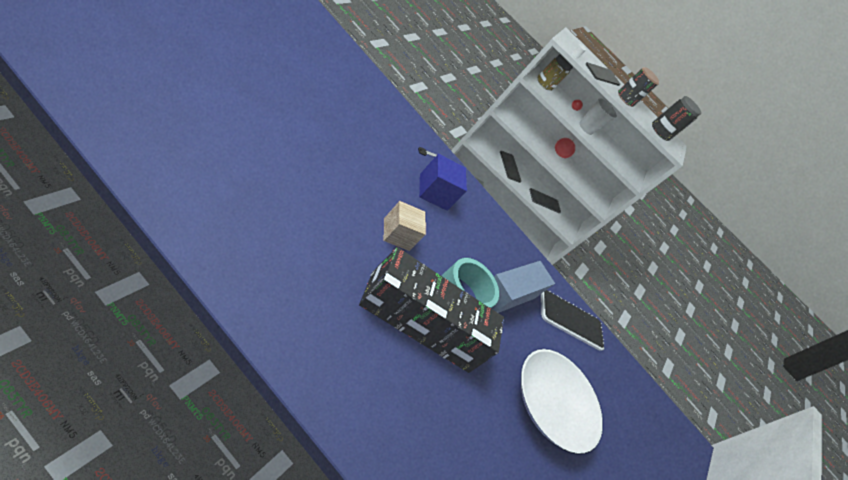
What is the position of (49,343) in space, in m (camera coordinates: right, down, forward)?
(-0.745, 0.206, 1.177)

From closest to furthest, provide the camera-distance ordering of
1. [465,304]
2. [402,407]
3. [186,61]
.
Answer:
[402,407], [465,304], [186,61]

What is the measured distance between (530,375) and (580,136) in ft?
3.994

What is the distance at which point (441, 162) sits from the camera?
1.072 meters

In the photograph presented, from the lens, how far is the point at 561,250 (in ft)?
7.404

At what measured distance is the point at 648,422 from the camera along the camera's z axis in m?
1.092

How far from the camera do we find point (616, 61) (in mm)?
3491

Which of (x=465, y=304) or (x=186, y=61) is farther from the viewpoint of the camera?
(x=186, y=61)

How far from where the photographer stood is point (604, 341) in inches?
45.63

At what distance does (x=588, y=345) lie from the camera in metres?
1.122

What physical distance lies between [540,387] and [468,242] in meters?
0.287

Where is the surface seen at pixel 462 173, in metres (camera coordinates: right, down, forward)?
(0.071, -0.123, 1.091)

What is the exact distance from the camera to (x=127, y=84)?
84.5 cm

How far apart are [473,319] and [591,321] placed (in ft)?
1.278

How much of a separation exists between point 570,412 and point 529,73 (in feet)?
4.469

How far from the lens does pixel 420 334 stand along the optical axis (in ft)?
2.852

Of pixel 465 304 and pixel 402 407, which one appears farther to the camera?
pixel 465 304
